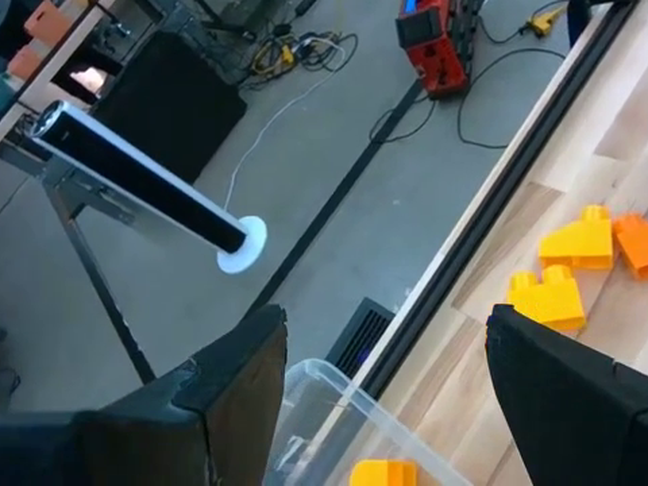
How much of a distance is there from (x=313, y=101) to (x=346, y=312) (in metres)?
1.217

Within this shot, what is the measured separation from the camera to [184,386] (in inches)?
2.58

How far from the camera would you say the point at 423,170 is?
1.691m

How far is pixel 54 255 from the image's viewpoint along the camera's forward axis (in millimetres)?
3202

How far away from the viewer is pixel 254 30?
2.934 m

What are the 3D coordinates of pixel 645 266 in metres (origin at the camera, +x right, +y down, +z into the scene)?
(0.282, 0.021, 0.364)

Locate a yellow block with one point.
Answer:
(384, 474)

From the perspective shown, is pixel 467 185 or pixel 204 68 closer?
pixel 467 185

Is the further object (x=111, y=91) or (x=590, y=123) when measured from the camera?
(x=111, y=91)

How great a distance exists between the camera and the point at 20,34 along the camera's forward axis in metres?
2.351

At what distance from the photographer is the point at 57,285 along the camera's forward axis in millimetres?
2972

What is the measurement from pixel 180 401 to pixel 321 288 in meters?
1.660

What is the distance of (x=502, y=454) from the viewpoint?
1.272 ft

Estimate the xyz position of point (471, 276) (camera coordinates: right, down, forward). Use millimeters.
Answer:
(166, 37, 482)

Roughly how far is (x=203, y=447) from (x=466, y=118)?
1.800m

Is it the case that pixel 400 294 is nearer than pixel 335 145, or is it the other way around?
pixel 400 294

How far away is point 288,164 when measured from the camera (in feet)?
7.182

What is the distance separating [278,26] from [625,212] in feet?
9.176
